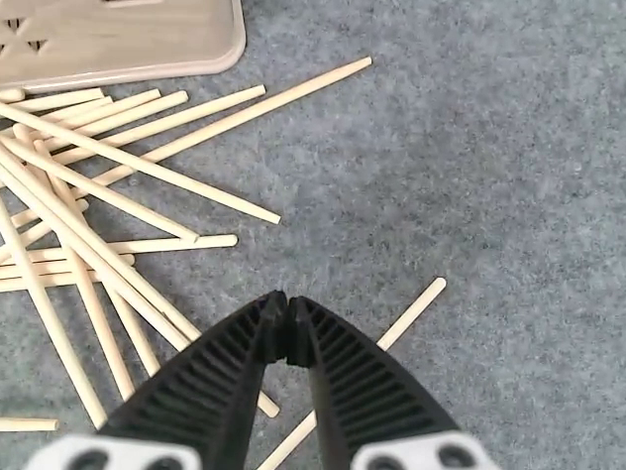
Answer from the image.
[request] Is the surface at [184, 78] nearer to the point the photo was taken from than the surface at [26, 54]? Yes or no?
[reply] no
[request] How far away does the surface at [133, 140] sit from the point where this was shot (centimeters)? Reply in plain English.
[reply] Seen from the camera, the surface at [133, 140] lies at a depth of 21.5 cm.
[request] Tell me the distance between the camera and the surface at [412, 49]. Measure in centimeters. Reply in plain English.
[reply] From the lens, the surface at [412, 49] is about 23.1 cm away.
